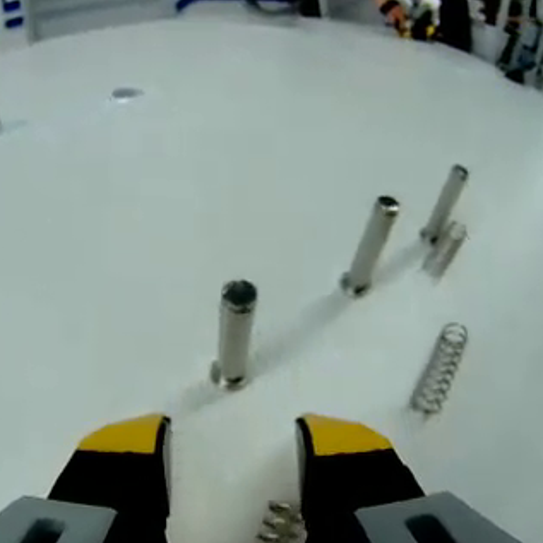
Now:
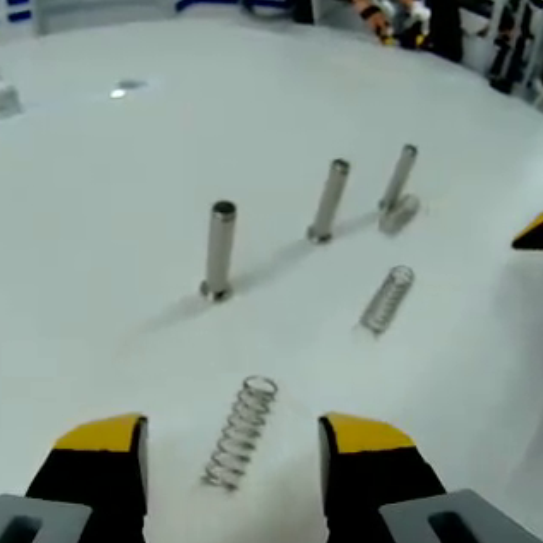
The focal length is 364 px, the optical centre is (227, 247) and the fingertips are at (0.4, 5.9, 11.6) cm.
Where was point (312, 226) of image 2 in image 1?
[347, 275]
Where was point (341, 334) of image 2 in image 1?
[388, 417]
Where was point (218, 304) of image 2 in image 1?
[233, 391]
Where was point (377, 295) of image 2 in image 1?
[428, 365]
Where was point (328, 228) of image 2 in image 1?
[366, 278]
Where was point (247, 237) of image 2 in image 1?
[268, 302]
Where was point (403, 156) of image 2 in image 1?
[451, 179]
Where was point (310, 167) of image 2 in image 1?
[334, 191]
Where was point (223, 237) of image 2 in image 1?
[238, 329]
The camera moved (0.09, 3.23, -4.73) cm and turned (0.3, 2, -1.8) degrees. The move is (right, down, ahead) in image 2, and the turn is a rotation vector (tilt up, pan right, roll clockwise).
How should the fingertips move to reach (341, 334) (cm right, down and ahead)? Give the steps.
In image 1: (388, 417)
Lens distortion: too large to triangulate
Depth ≈ 18.4 cm
Right of the camera ≈ 6.1 cm
Down from the camera ≈ 4.7 cm
From the fingertips = (right, down, depth) − fingertips = (6.1, 4.7, 18.4) − (0.4, 5.9, 11.6) = (5.7, -1.2, 6.8) cm
Between the fingers? no
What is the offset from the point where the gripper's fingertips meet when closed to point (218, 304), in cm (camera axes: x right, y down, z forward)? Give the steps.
In image 1: (233, 391)
Lens distortion: too large to triangulate
Depth ≈ 19.3 cm
Right of the camera = (x − centre x) × depth ÷ focal length = (218 − 227) × 19.3 ÷ 364 = -0.5 cm
Down from the camera = (y − centre y) × depth ÷ focal length = (304 − 247) × 19.3 ÷ 364 = 3.0 cm
From the fingertips = (right, down, depth) − fingertips = (-0.5, 3.0, 19.3) − (0.4, 5.9, 11.6) = (-0.9, -2.9, 7.7) cm
Between the fingers? no
